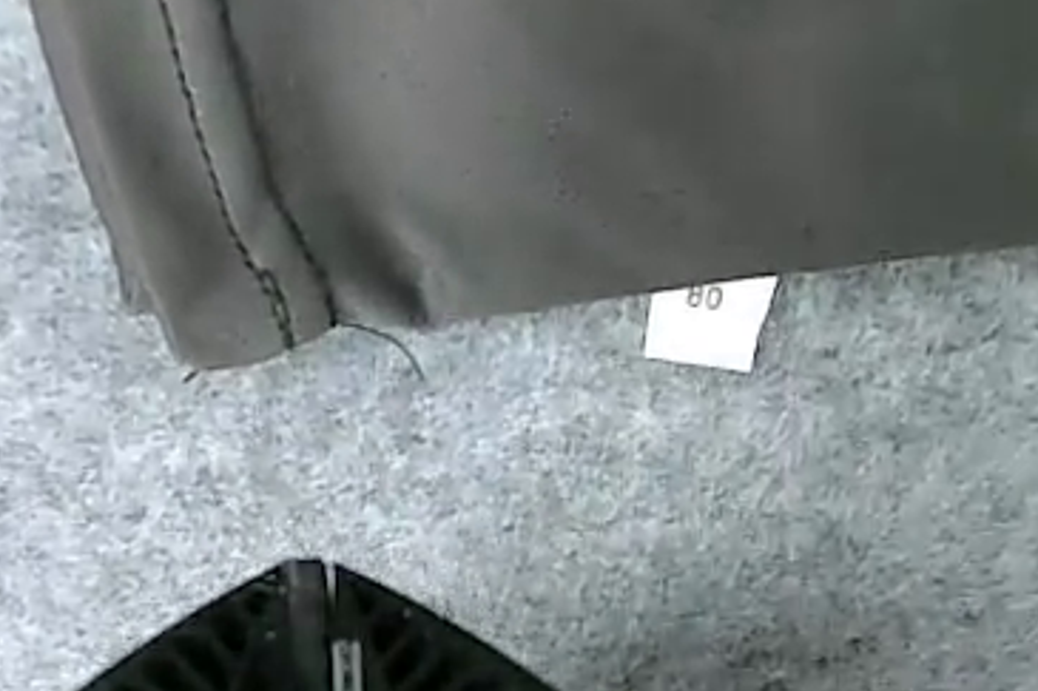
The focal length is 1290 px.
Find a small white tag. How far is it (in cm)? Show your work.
Location: (712, 319)
Endpoints: (646, 313), (762, 325)
Span in pixels = sqrt((762 - 646)**2 + (325 - 313)**2) = 117 px
Actual span ~ 1.6 cm
Depth = focal length * actual span / span in pixels = 1290 * 1.6 / 117 = 17.6 cm
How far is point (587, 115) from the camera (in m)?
0.167
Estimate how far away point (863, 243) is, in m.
0.174
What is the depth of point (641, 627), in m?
0.202
